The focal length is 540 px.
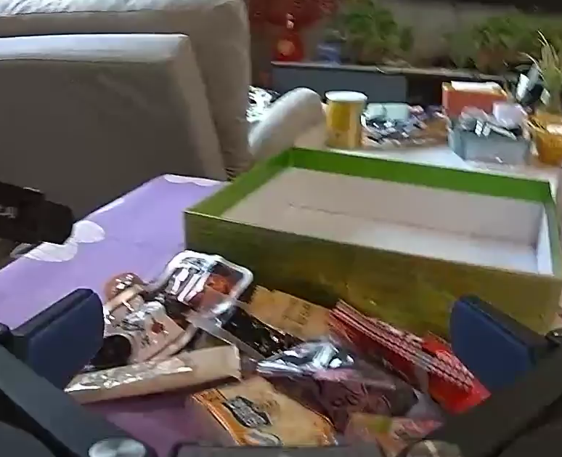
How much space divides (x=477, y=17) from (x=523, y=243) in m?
2.28

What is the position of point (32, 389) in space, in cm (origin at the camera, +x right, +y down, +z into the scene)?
(-3.5, 2.4, 6.8)

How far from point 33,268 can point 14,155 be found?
0.62 meters

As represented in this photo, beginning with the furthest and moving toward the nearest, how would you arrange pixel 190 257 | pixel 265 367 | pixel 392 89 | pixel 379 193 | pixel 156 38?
pixel 392 89 → pixel 156 38 → pixel 379 193 → pixel 190 257 → pixel 265 367

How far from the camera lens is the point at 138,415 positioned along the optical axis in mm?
285

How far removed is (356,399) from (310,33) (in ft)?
8.38

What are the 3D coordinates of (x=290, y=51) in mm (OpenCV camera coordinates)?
(46, -884, 2594)

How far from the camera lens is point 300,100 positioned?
1207 millimetres

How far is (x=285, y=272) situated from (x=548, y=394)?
309mm

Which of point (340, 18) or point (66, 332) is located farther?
point (340, 18)

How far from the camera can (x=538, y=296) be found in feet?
0.99

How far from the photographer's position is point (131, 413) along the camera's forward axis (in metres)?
0.29

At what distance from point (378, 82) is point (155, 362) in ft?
7.68

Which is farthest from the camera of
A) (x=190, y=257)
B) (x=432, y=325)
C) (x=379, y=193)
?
(x=379, y=193)

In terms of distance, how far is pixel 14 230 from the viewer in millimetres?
171

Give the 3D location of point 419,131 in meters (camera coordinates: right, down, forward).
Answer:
(0.321, -0.222, 1.206)

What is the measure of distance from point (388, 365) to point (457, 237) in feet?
0.91

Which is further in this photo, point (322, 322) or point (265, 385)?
point (322, 322)

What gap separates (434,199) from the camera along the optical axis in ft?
1.69

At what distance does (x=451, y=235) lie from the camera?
50.5 cm

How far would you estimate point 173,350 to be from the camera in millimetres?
312

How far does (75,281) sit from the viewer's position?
42.2 cm

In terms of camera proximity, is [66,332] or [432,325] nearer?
[66,332]
